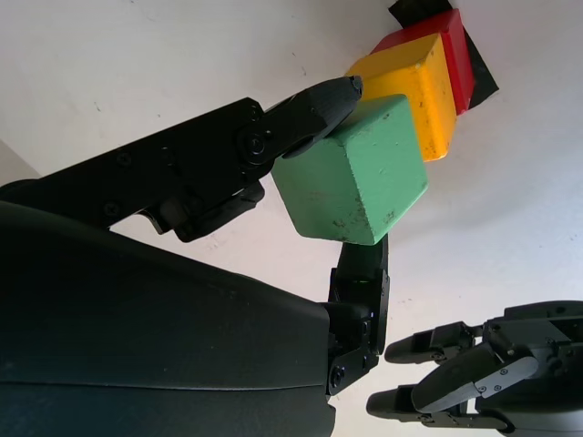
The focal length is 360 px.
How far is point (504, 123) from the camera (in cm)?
25.0
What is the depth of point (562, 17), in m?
0.201
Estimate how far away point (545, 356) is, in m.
0.168
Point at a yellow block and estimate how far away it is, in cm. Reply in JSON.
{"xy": [410, 68], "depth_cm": 16.1}
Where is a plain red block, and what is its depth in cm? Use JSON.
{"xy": [446, 23], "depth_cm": 19.7}
